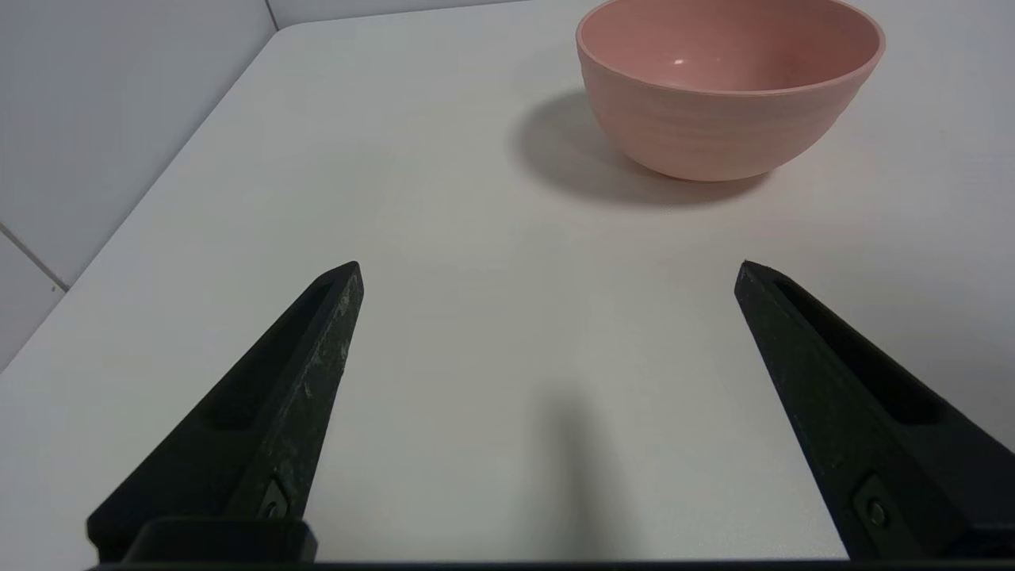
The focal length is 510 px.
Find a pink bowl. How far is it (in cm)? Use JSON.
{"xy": [724, 78], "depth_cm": 32.6}
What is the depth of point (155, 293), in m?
0.265
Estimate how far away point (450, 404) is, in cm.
20.4
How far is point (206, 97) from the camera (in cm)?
40.7
